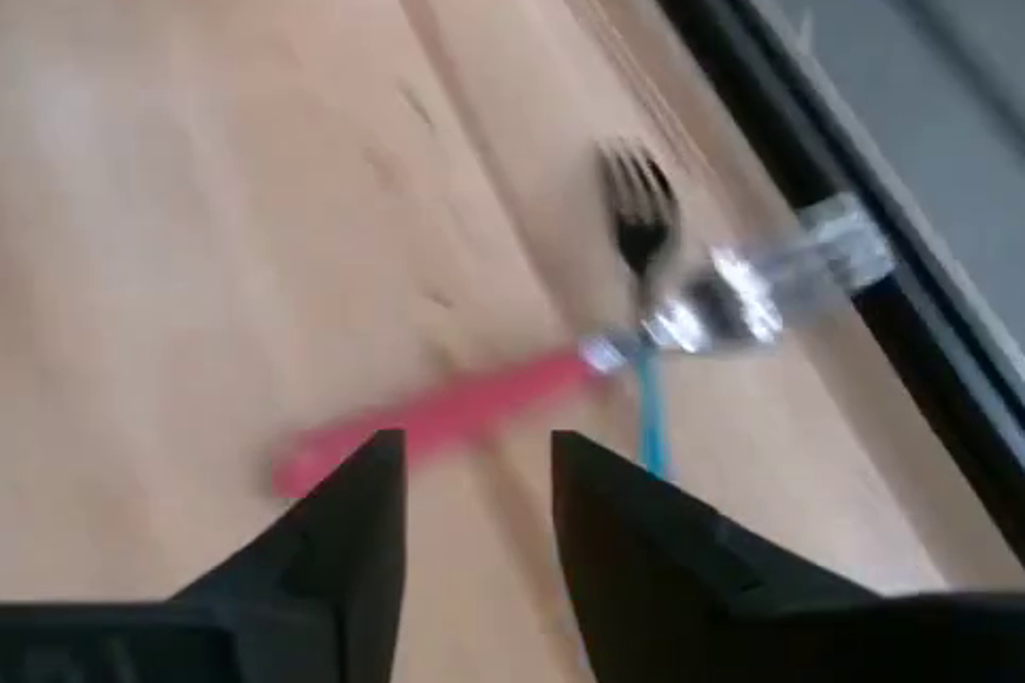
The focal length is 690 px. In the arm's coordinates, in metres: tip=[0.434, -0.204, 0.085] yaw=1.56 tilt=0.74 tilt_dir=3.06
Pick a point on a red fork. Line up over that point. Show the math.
Red fork: at (462, 409)
Spot straight below the gripper: (436, 525)
Error right in the image ≈ 0.008 m
Error up in the image ≈ 0.031 m
Image right, in the arm's axes = (cos(yaw), sin(yaw)) = (cos(1.56), sin(1.56)) = (0.011, 1.000)
Image up, in the arm's axes = (-sin(yaw), cos(yaw)) = (-1.000, 0.011)
Move = error right × image right + error up × image up = 0.008 × (0.011, 1.000) + 0.031 × (-1.000, 0.011) = (-0.031, 0.008) m
Goal = tip + move = (0.434, -0.204) + (-0.031, 0.008) = (0.403, -0.196) m
Length of the move = √((-0.031)² + 0.008²) = 0.032 m
Lined up already (within 0.02 m)? 0.032 ≥ 0.02, so no
